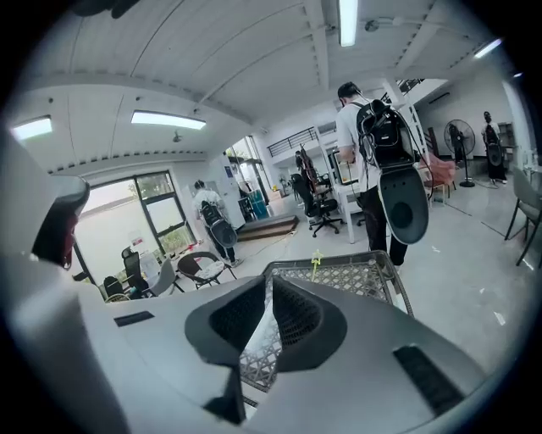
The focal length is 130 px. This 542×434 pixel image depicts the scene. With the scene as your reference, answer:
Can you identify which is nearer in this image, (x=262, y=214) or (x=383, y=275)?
(x=383, y=275)

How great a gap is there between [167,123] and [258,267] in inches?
98.43

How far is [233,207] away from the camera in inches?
145.48

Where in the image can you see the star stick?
(316, 261)

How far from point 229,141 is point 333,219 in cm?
322.8

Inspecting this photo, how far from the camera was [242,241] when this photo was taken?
125.37 inches

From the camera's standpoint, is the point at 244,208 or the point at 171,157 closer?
the point at 171,157

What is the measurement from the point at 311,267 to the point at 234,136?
139.27 inches

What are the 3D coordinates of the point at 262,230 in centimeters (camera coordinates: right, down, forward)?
(-23.0, 38.0, 319.7)

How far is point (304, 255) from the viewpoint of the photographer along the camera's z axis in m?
1.736

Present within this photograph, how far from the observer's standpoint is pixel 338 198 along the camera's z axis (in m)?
2.164

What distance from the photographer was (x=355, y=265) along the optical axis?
0.465 meters

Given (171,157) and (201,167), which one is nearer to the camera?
(171,157)

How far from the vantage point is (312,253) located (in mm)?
1692

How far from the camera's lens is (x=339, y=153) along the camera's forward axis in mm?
1504

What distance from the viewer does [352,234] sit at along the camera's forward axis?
151.0cm

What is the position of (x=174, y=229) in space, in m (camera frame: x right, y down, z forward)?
(-2.410, 0.351, 2.711)

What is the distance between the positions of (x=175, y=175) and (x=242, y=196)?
2514 mm
